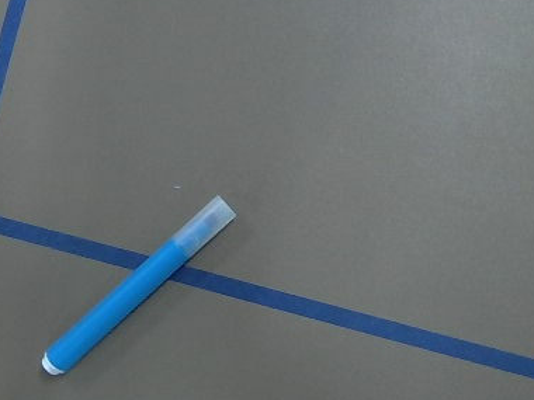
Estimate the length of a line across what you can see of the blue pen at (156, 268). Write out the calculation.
Physical span ≈ 13.1 cm
Edge pixels: (47, 369), (227, 204)
Apparent span = √((227 - 47)² + (369 - 204)²) = 244 px
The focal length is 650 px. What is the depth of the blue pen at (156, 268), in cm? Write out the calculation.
Depth = focal length × physical span / apparent span = 650 × 13.1 / 244 = 34.9 cm
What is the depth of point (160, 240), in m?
0.363
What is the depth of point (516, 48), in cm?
35.7
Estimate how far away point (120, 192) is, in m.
0.367
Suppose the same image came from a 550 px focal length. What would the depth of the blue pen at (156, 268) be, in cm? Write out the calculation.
Depth = focal length × physical span / apparent span = 550 × 13.1 / 244 = 29.5 cm
